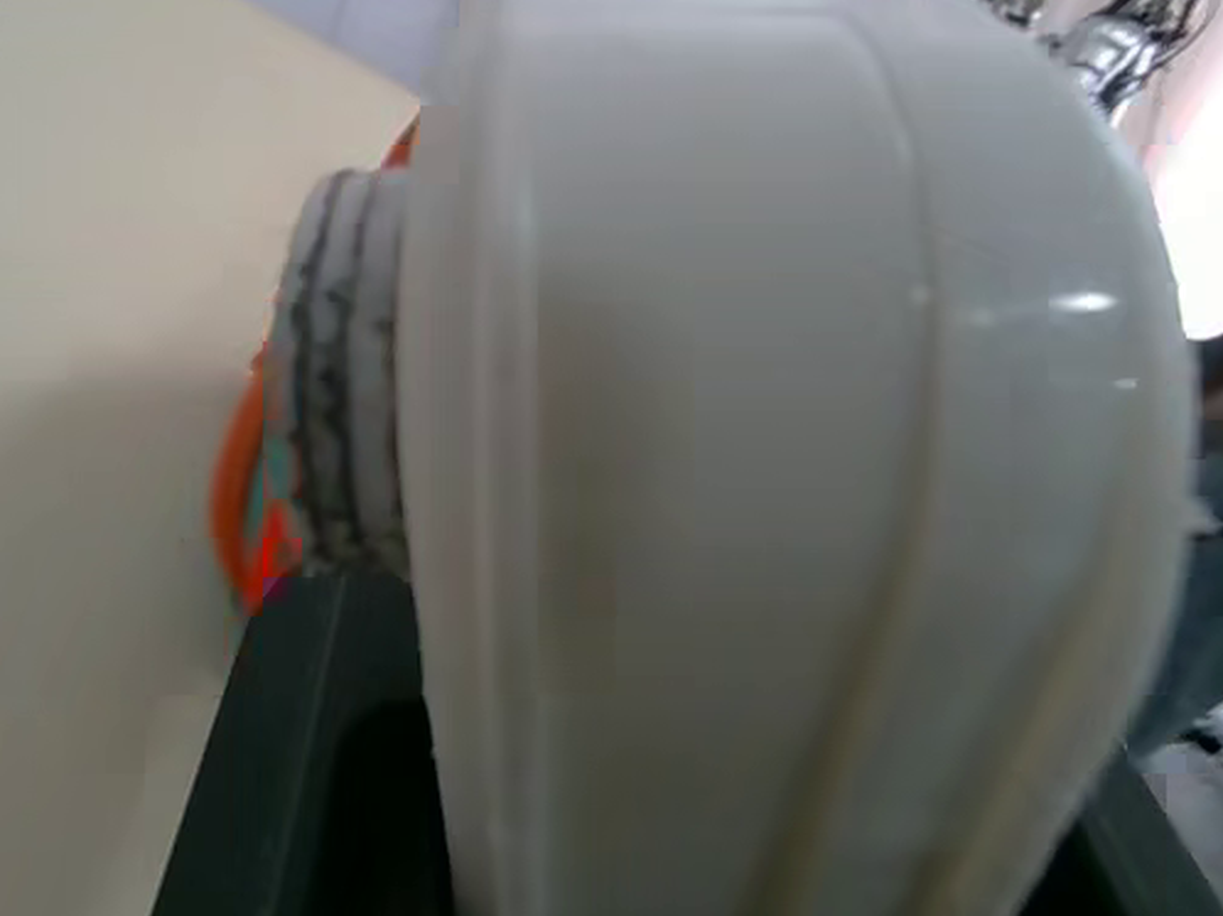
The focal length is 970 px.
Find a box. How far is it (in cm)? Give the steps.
Pixel: (787, 389)
Opposite edges: (399, 359), (1187, 359)
Span in pixels = 1187 - 399 = 788 px
Real span ≈ 5.3 cm
Depth = focal length × real span / span in pixels = 970 × 5.3 / 788 = 6.5 cm
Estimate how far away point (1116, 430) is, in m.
0.065
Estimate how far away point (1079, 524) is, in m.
0.064
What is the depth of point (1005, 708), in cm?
6.3
